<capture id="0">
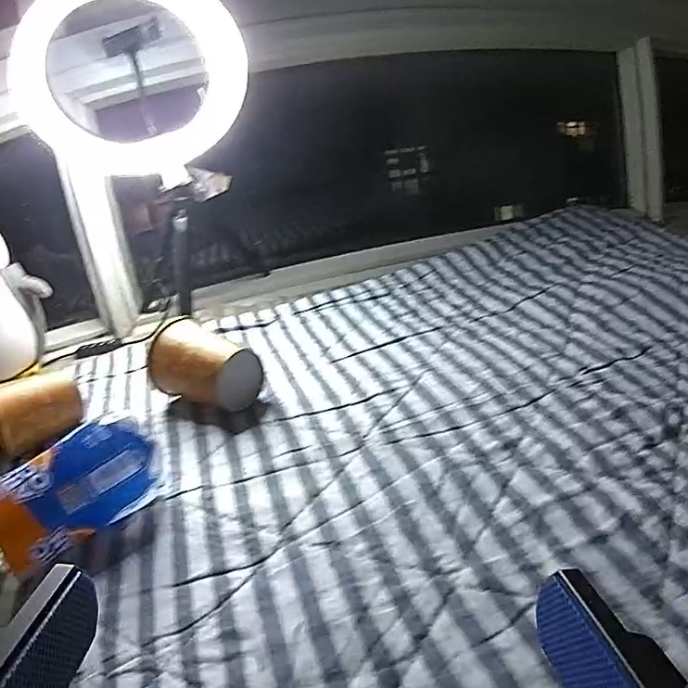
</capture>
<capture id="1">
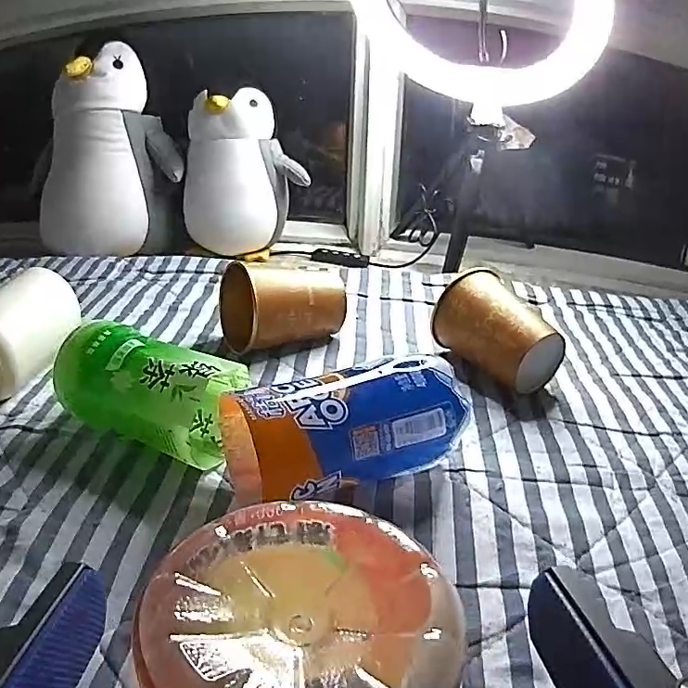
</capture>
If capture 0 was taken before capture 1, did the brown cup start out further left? yes
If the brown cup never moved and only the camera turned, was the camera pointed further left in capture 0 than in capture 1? no
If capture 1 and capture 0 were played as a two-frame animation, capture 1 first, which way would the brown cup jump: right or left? left
